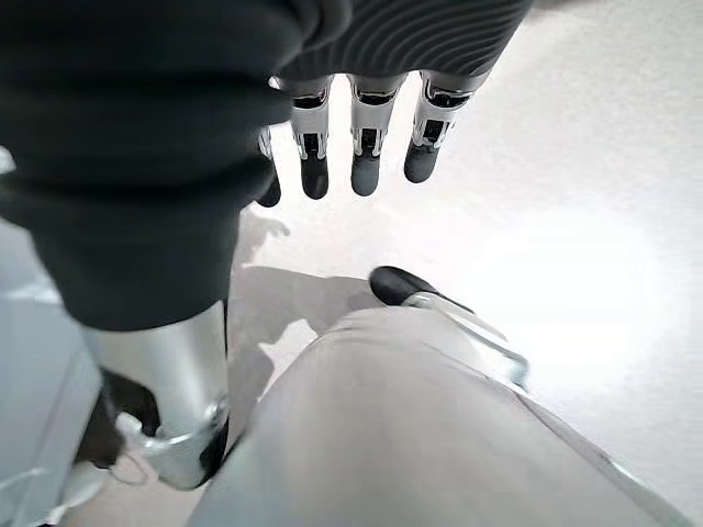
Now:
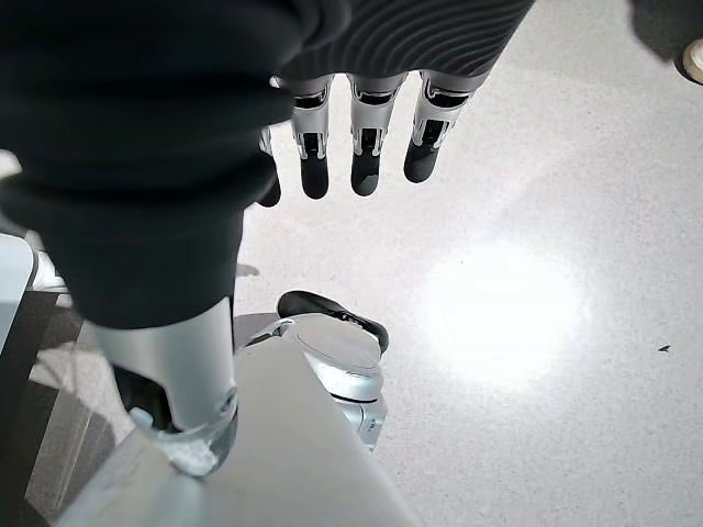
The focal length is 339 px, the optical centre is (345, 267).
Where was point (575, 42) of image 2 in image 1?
out of view
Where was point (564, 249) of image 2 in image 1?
[688, 254]
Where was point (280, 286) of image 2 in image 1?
[371, 256]
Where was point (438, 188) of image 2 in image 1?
[553, 172]
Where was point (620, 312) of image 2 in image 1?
out of view
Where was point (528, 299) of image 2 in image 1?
[636, 302]
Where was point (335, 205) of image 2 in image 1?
[435, 181]
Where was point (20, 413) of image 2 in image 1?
hidden
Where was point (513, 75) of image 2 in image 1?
[663, 47]
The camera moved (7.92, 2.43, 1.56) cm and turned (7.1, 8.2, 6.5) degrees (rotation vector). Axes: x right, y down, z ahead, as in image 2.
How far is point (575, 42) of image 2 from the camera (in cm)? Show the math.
Same point in image 1: out of view, so can't triangulate
Depth ≈ 64.5 cm
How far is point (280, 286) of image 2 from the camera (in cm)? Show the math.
Same point in image 1: (371, 256)
Lens distortion: small
Without the rotation = (371, 256) rotated by (-7.1, -8.2, -6.5) degrees = (323, 298)
Disparity in x = 323 - 280 = 43 px
Pixels from centre = 323 - 345 = -22 px
Depth = (focal length · move right - pixels from centre · move ahead) / disparity = (339 · 7.92 - (-22) · 1.56) / 43 = (2684.88 - (-34.32)) / 43 = 2719.2 / 43 = 63.2 cm
